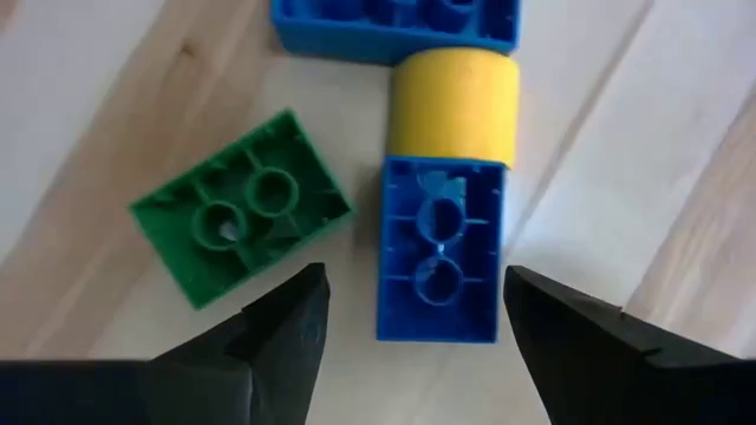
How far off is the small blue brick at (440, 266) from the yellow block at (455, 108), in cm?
4.2 centimetres.
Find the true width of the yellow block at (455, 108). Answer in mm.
37 millimetres.
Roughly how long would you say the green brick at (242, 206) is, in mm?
46 millimetres.
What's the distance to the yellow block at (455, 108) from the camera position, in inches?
4.0 inches.
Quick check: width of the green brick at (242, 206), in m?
0.032 metres.
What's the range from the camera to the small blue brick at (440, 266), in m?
0.101 metres.
